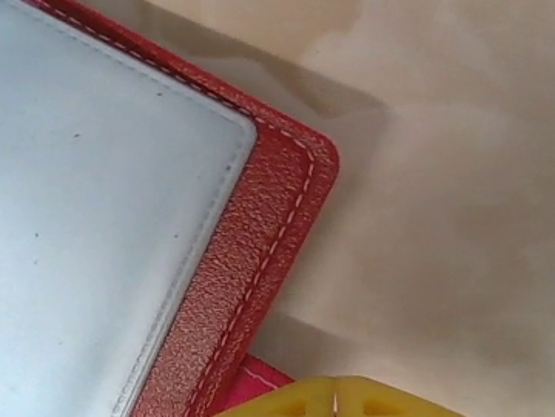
(1) Guess how far the red card holder near x=276, y=204 is from the lens.
Solution: The picture puts the red card holder near x=276, y=204 at a depth of 11.1 cm.
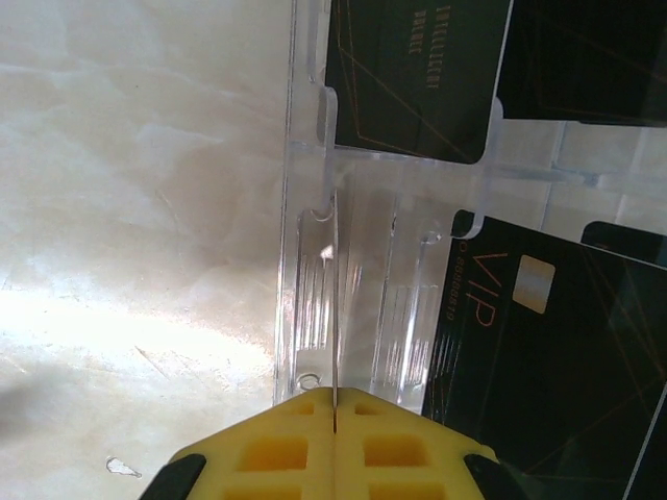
(2) Guess how far the credit cards near x=552, y=364 is from the lens.
Solution: The picture puts the credit cards near x=552, y=364 at a depth of 8.5 cm.
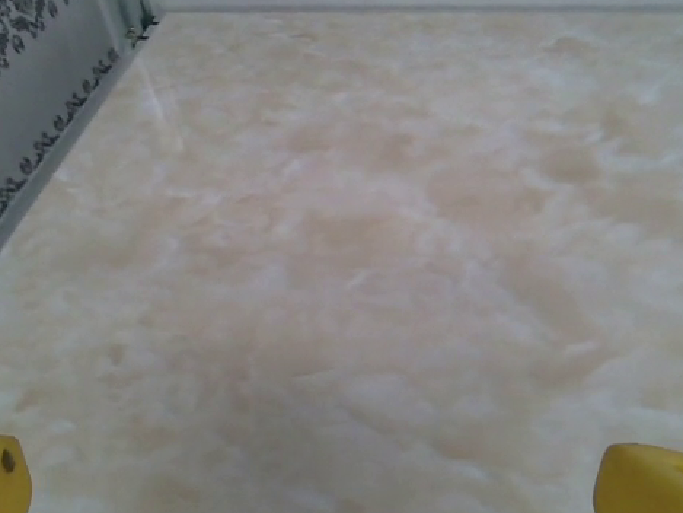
(3) Guess how far the bare marbled table near x=361, y=268 is from the lens.
Solution: The picture puts the bare marbled table near x=361, y=268 at a depth of 32.7 cm.
